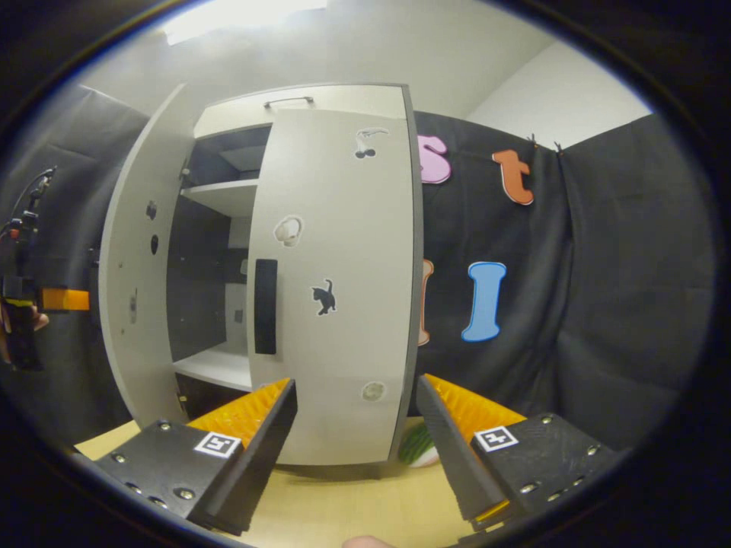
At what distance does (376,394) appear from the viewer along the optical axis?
0.375 metres

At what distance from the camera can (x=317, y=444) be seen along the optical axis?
14.09 inches

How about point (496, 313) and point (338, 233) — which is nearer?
point (338, 233)

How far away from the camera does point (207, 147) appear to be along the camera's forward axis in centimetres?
44.7

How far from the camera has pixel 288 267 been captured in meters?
0.354

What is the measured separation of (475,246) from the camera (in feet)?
2.559

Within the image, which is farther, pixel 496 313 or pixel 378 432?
pixel 496 313

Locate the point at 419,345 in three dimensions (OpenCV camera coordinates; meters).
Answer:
(0.183, 0.270, 0.777)

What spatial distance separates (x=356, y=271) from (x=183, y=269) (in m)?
0.411

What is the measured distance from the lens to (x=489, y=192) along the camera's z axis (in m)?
0.782

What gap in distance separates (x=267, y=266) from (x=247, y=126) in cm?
38.9

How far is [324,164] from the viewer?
36.2cm

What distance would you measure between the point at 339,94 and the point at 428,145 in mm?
460

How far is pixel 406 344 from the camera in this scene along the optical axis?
0.385m

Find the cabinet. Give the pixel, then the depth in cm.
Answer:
(298, 99), 41.0 cm

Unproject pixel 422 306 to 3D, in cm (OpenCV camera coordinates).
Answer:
(18.8, 11.9, 77.3)

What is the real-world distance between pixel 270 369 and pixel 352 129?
49.2 cm

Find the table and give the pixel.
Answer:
(351, 510)

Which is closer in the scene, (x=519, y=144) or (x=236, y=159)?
(x=236, y=159)
